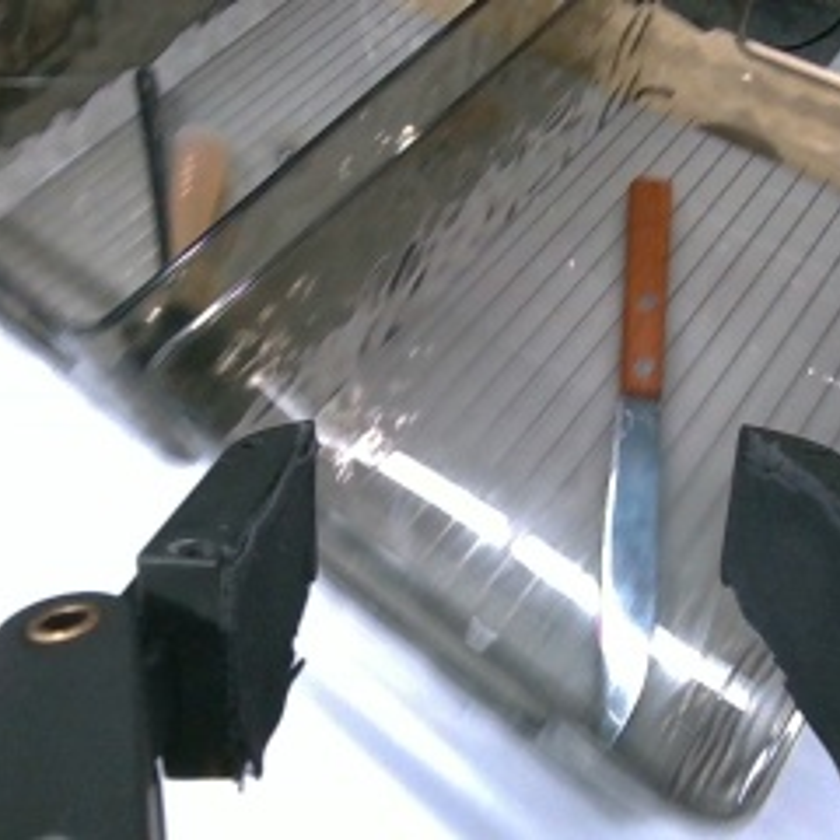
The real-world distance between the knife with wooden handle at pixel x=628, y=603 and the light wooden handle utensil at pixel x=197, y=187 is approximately 8.7 inches.
